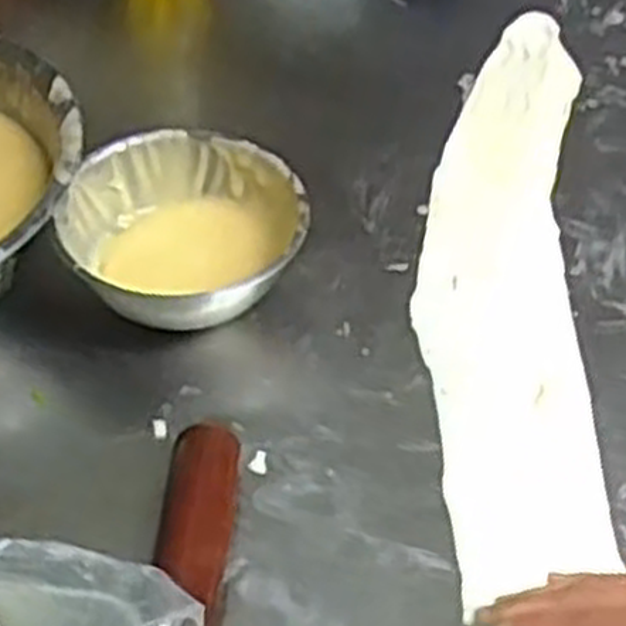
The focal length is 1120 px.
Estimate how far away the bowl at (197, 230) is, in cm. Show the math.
Opposite edges: (52, 223), (310, 223)
Real size ≈ 17.6 cm
Size in pixels = 310 - 52 = 258 px
Depth = focal length × real size / size in pixels = 1120 × 17.6 / 258 = 76.4 cm
